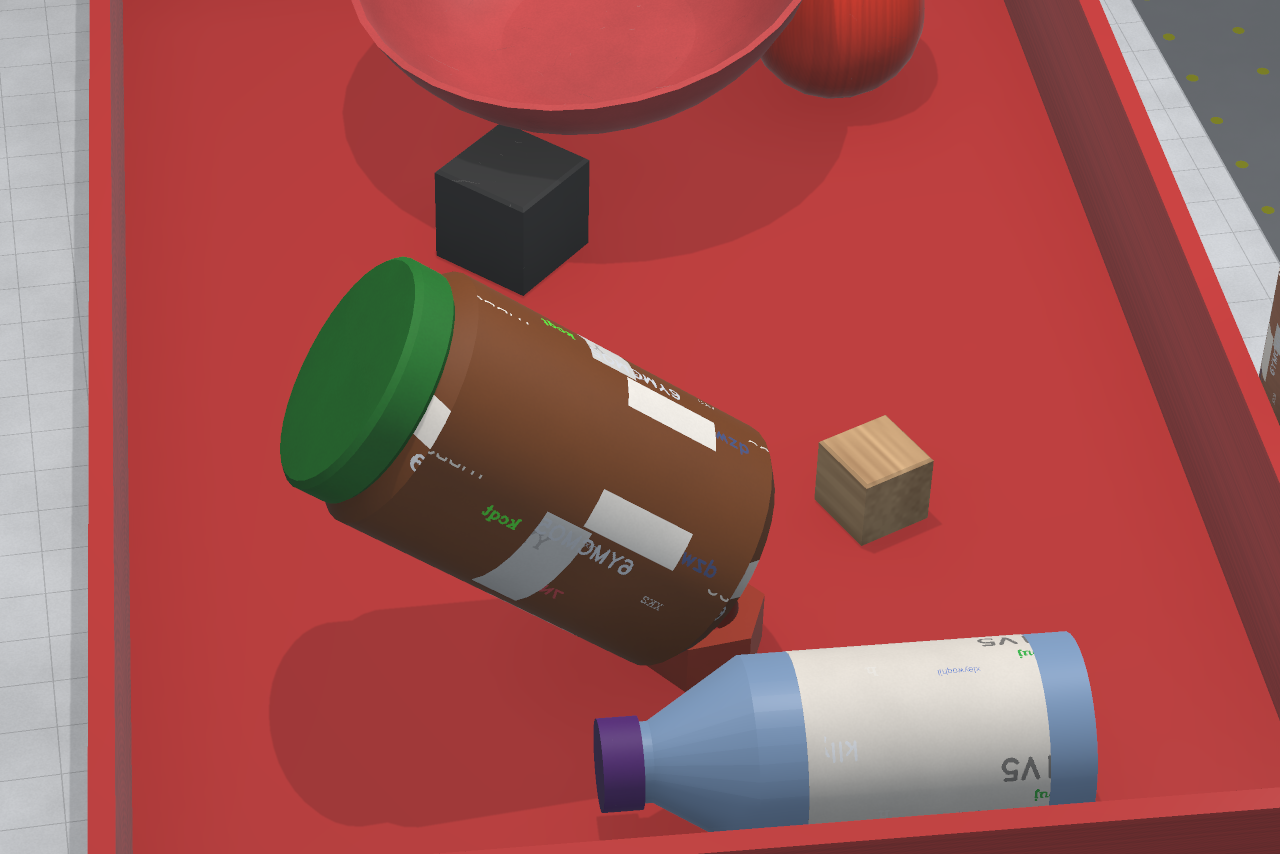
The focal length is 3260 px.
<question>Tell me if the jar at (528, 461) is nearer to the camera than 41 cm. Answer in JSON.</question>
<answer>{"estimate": false}</answer>
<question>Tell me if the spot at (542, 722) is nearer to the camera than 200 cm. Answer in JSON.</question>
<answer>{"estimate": true}</answer>
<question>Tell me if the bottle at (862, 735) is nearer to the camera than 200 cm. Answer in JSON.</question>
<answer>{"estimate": true}</answer>
